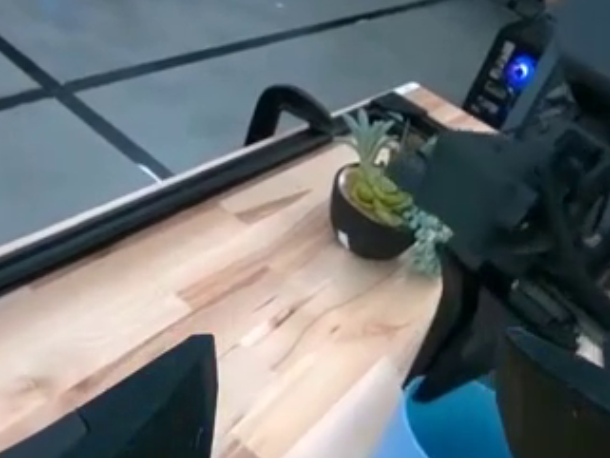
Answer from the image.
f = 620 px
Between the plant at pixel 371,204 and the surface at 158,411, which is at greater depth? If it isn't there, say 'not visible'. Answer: I think the plant at pixel 371,204.
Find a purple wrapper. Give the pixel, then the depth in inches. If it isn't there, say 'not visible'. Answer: not visible
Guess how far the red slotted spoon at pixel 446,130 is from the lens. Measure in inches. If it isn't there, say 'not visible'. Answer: not visible
